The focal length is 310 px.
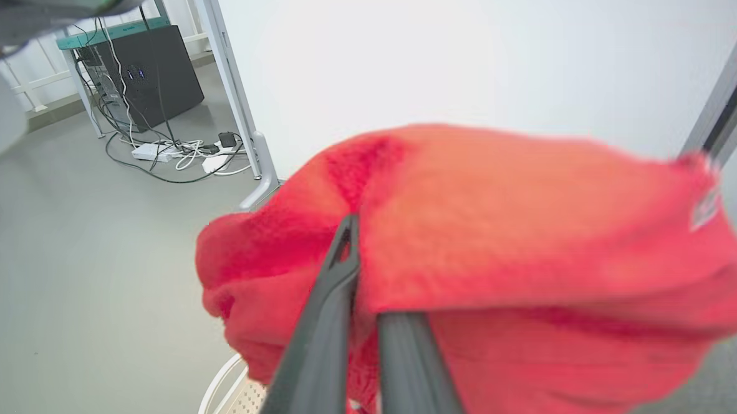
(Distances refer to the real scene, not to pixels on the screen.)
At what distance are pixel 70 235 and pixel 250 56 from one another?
85.2 cm

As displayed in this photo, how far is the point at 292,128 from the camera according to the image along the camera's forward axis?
0.83 metres

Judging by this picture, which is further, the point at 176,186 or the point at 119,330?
the point at 176,186

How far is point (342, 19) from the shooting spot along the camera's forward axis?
0.61 meters

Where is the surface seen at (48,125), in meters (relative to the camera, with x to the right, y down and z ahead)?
(-2.094, -0.536, 1.861)

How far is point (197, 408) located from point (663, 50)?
0.98m

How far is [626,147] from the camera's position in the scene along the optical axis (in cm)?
55.0

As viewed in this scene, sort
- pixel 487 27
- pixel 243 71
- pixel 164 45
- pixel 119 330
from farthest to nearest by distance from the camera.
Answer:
1. pixel 164 45
2. pixel 243 71
3. pixel 119 330
4. pixel 487 27

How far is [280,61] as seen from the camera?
72.3 cm

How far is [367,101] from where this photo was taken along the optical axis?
27.45 inches

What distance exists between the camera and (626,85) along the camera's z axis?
0.50 m

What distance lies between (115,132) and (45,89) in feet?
2.54

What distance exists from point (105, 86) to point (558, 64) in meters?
1.89

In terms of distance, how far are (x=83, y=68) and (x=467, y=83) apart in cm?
185.3

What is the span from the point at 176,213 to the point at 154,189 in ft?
0.76

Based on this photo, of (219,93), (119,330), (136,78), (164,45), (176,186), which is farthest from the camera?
(219,93)

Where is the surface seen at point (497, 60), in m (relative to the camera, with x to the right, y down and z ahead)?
(0.235, -0.268, 0.550)

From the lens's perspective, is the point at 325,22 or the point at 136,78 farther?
the point at 136,78

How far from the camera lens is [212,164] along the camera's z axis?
1233 mm

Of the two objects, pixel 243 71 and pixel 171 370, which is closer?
pixel 171 370

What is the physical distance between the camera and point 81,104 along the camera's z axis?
1.95 m

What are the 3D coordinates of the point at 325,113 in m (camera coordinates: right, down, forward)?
(-0.109, -0.236, 0.763)

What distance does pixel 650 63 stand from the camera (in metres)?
0.47
